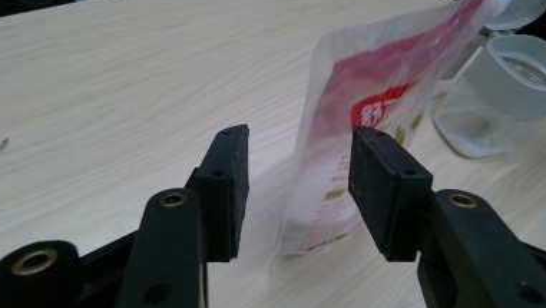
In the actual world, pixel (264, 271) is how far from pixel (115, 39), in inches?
13.4
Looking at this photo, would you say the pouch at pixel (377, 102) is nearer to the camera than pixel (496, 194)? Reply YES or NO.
YES
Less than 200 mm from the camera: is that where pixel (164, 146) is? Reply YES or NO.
NO
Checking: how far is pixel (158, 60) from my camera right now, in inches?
14.9
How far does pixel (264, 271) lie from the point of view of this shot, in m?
0.244
